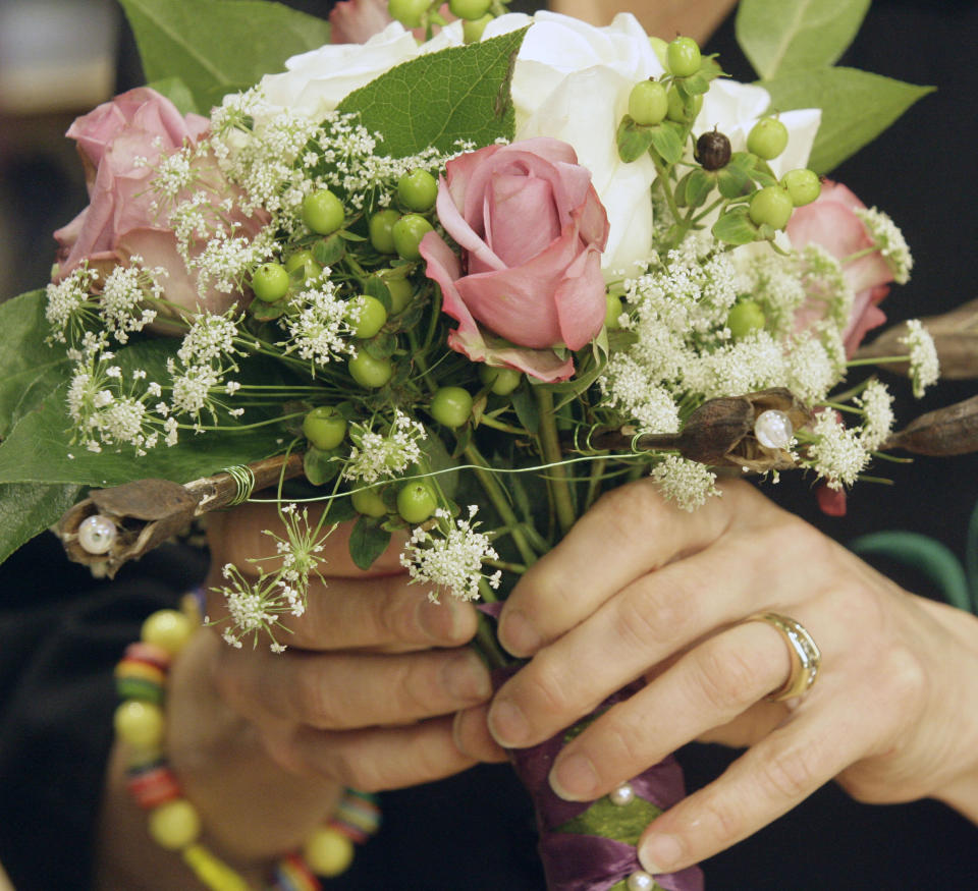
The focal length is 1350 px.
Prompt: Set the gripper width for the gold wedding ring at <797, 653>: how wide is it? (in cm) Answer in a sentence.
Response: That'd be about 2.2 cm.

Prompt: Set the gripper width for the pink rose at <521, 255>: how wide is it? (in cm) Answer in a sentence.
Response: That'd be about 4.7 cm.

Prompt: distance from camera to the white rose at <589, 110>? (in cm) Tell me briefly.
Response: Estimated at 29.5 cm.

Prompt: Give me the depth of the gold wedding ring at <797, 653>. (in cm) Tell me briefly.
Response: 35.0 cm.

